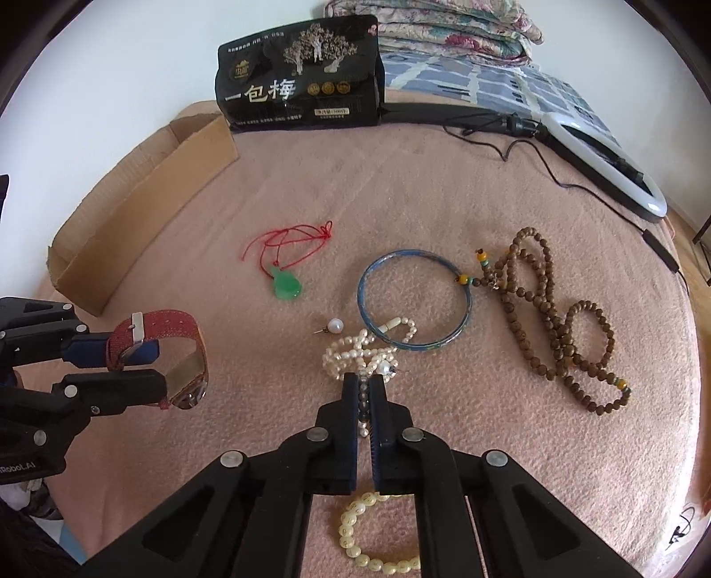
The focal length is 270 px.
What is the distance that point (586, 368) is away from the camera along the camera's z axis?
0.111 m

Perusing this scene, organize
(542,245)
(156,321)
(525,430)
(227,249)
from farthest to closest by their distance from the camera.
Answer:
(227,249), (542,245), (525,430), (156,321)

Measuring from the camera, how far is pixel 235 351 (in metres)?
0.156

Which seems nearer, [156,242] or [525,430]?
[525,430]

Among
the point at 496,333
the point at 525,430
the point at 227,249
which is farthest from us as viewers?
the point at 227,249

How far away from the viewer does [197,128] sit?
258mm

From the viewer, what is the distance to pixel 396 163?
23.4 centimetres

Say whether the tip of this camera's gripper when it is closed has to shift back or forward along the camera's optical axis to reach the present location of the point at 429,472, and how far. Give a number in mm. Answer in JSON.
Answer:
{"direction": "back", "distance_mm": 68}

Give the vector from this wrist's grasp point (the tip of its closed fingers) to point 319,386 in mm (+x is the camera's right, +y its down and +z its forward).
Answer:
(-22, 6, 14)

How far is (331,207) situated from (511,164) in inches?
7.96

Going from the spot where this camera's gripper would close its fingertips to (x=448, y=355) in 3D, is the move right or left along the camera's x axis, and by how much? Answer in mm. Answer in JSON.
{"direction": "right", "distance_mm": 49}

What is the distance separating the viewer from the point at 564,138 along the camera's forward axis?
0.226 metres

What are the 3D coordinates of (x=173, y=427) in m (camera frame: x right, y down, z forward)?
(-0.119, 0.077, 0.134)

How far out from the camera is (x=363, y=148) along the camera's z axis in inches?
9.91

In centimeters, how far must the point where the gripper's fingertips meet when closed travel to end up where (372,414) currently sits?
3.9

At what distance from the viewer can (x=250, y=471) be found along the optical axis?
6.3 centimetres

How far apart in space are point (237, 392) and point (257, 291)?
0.224 ft

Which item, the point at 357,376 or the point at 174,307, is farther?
the point at 174,307

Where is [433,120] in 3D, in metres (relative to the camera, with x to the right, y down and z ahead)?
(0.093, -0.229, 0.268)

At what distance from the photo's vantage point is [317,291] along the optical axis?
171 mm

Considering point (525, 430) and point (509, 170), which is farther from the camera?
point (509, 170)

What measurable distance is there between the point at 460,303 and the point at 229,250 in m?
0.173

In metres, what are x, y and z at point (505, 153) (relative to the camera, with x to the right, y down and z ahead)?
(0.168, -0.176, 0.241)

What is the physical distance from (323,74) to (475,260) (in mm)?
283

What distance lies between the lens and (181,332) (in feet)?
0.338

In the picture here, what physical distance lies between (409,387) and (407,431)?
5.9 centimetres

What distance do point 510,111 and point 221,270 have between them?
51.6cm
